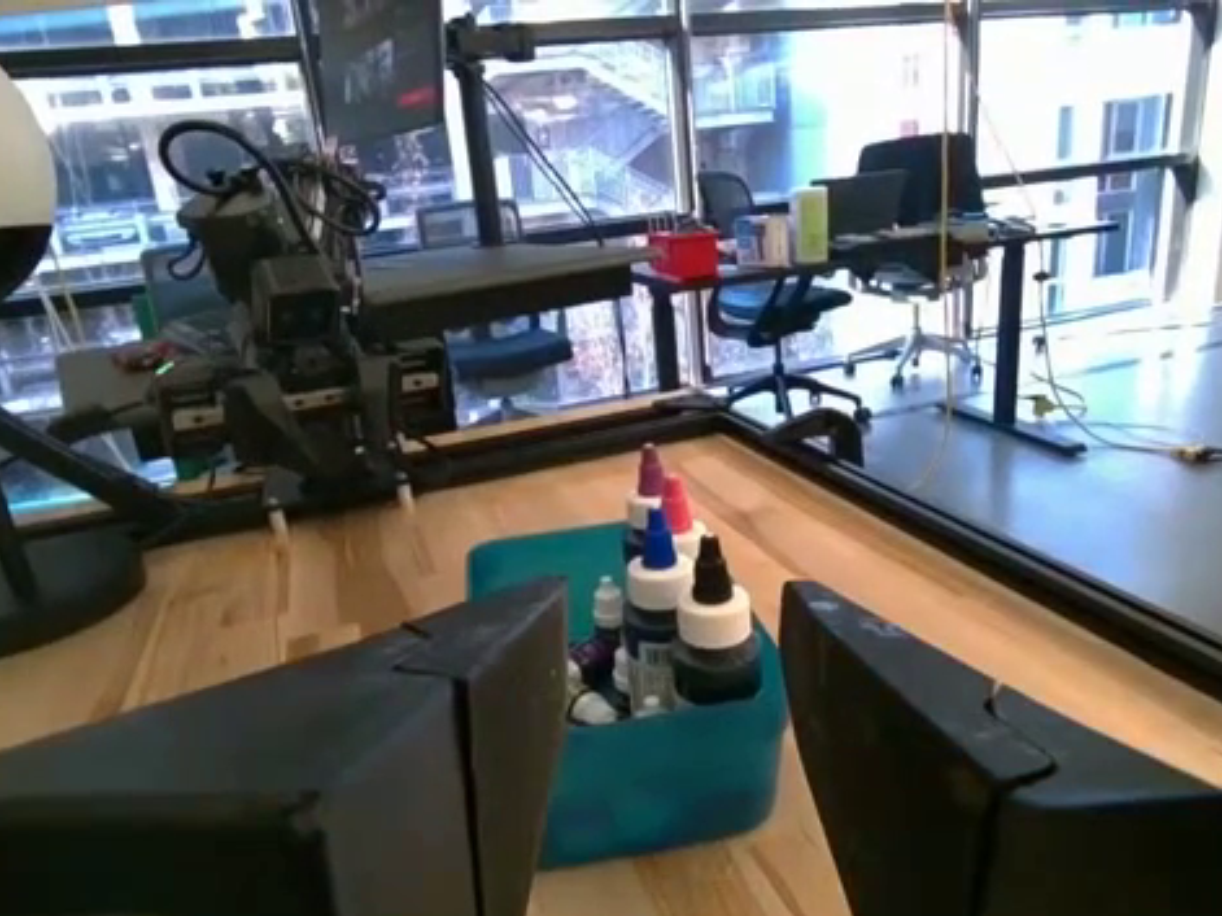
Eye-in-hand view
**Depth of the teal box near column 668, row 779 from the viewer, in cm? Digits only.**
31.2

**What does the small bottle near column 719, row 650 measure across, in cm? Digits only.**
2.6

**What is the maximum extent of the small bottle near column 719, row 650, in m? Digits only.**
0.061

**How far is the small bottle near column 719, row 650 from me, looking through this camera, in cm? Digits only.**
31.1

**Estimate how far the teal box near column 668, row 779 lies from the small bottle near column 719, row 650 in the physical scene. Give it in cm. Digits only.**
5.2

